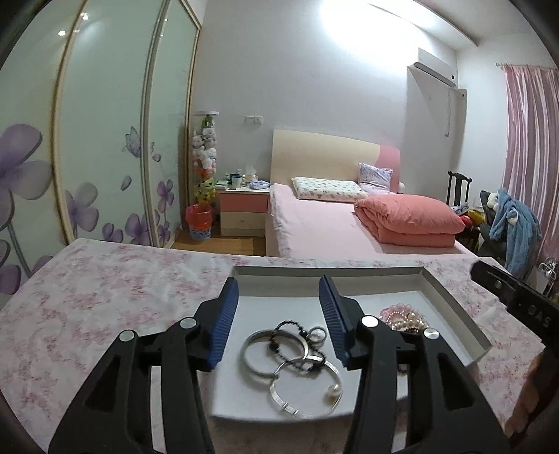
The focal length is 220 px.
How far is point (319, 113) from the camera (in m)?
2.013
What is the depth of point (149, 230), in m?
1.416
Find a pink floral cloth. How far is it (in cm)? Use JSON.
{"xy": [97, 289], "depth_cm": 23.8}
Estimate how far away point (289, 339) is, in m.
0.222
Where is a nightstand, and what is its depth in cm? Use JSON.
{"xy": [243, 207], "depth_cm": 197.1}
